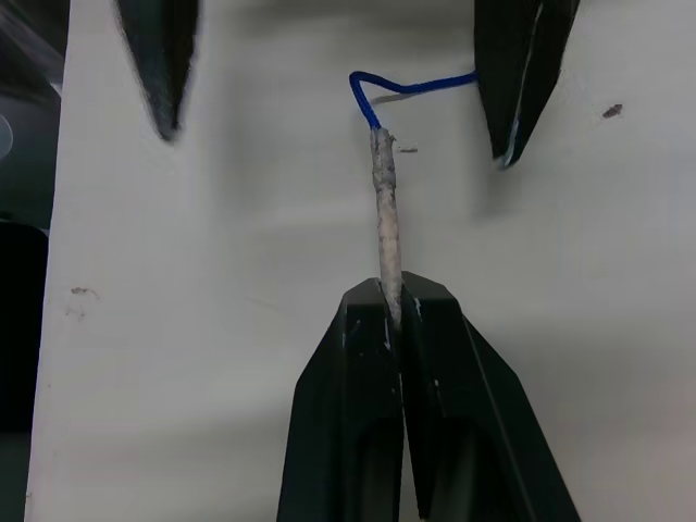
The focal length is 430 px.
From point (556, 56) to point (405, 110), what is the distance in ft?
0.157

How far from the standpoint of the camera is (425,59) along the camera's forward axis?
131mm

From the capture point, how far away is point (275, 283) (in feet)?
0.358

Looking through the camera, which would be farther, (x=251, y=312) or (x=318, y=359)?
(x=251, y=312)

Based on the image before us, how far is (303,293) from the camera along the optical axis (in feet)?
0.354

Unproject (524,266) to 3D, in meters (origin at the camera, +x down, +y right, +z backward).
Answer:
(0.002, 0.046, -0.110)

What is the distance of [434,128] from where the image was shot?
0.404 feet

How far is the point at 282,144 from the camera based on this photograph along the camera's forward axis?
123 millimetres

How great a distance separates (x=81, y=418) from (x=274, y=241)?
2.45 inches

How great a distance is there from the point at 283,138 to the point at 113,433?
0.287 feet

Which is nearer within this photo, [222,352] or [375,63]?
[222,352]

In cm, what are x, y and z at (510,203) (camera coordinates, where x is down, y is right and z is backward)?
(-1.5, 4.4, -11.5)

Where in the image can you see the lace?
(386, 223)

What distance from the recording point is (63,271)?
0.111 meters

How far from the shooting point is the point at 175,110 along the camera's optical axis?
0.083m

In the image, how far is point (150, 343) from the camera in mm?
105

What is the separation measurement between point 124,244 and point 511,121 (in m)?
0.103

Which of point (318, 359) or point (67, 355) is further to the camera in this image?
point (67, 355)
